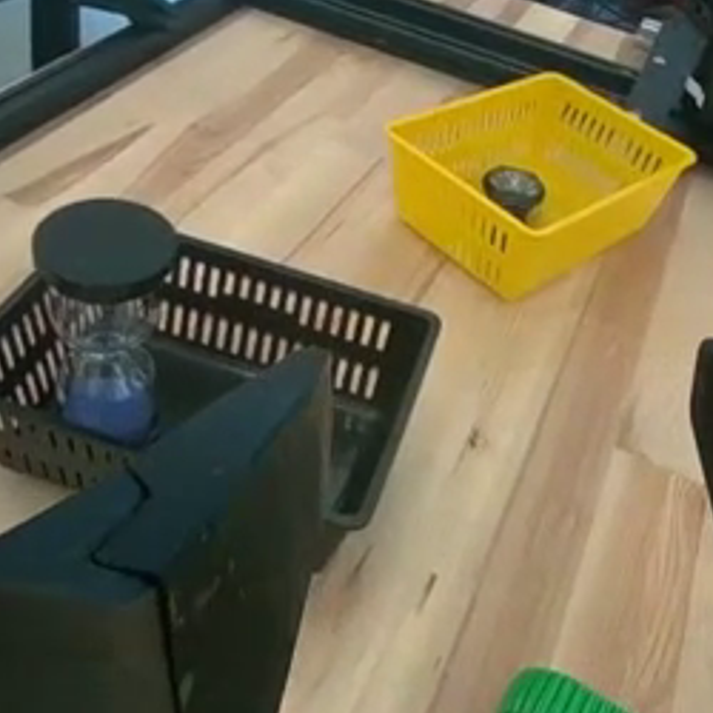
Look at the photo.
1. Ignore everything else; how wide is the dark cap seen at (106, 240)? I need it in mm.
45 mm
2. Estimate, in the real 3D scene, the distance from the dark cap seen at (106, 240) to the black basket seen at (246, 309). I need it in mm.
97 mm
